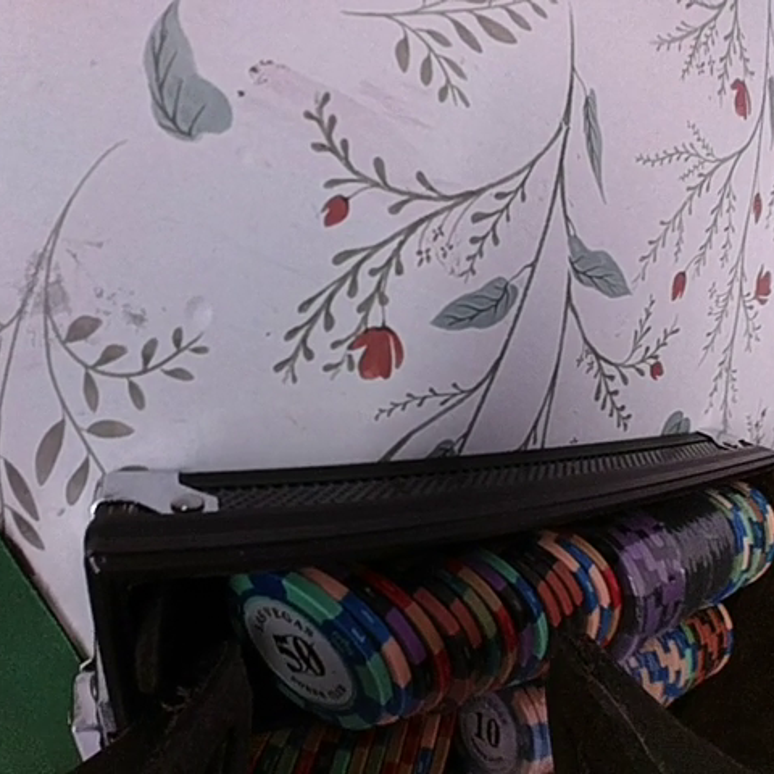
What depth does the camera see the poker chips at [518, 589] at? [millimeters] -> Roughly 101 mm.
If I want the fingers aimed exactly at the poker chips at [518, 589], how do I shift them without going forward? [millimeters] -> Right 24 mm, up 7 mm.
